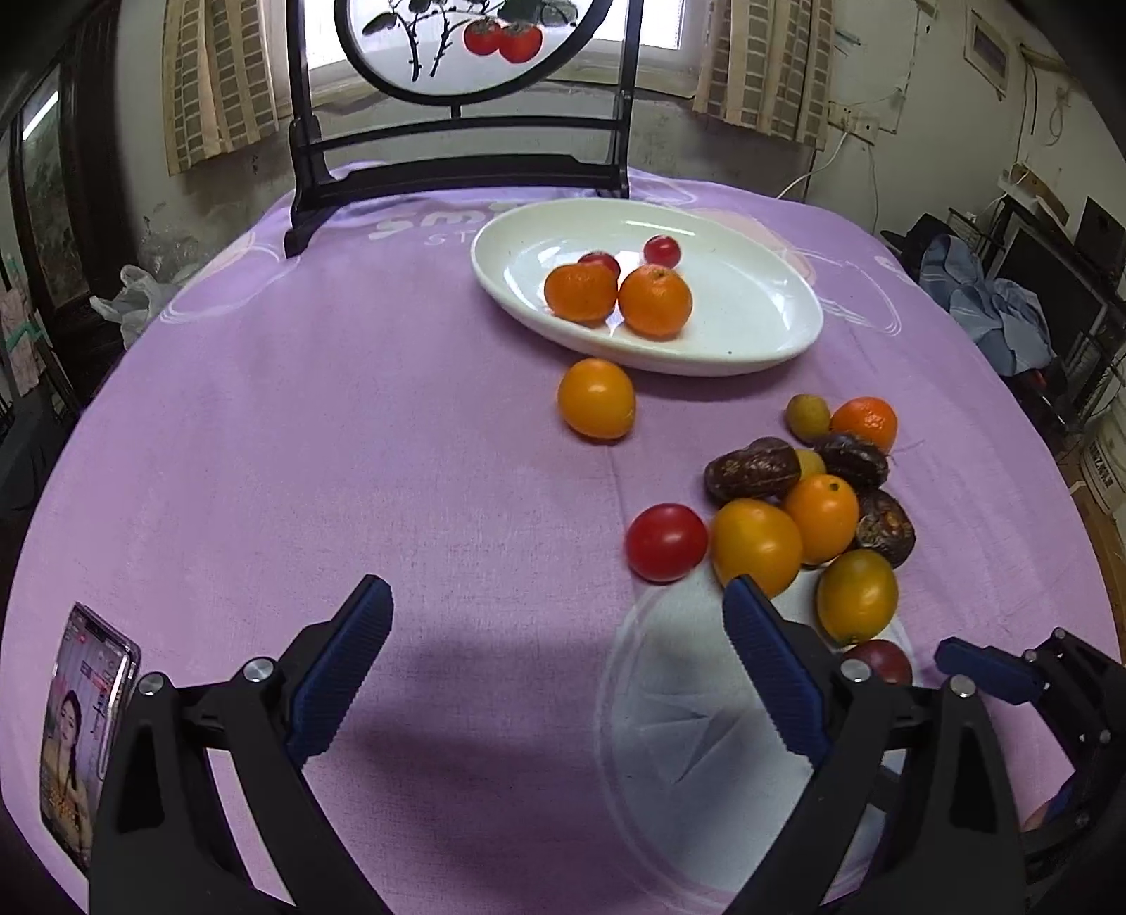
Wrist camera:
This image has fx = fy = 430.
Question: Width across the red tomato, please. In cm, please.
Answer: 3.3

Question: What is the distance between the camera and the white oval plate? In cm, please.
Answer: 27.0

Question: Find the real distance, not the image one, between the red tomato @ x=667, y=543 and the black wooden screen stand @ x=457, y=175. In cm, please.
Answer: 43.0

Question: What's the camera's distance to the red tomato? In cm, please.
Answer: 15.2

